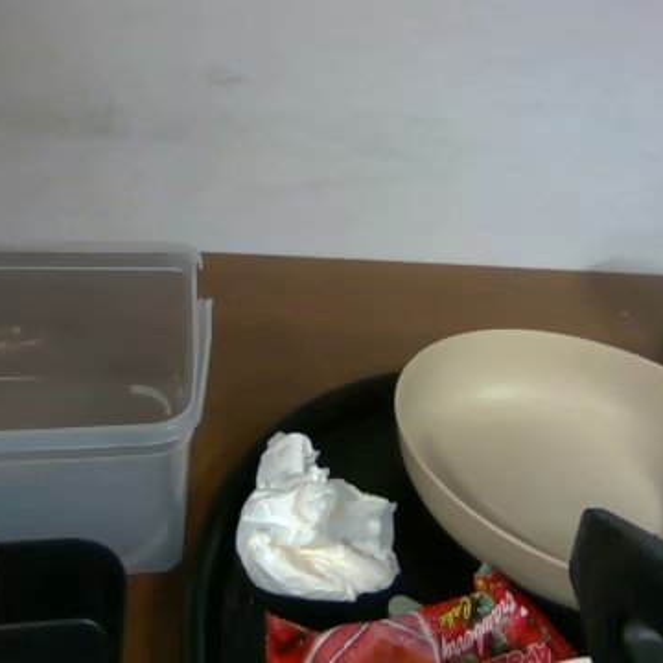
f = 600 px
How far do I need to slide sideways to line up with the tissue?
Right 0.014 metres.
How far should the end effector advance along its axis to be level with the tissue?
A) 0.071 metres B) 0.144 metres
B
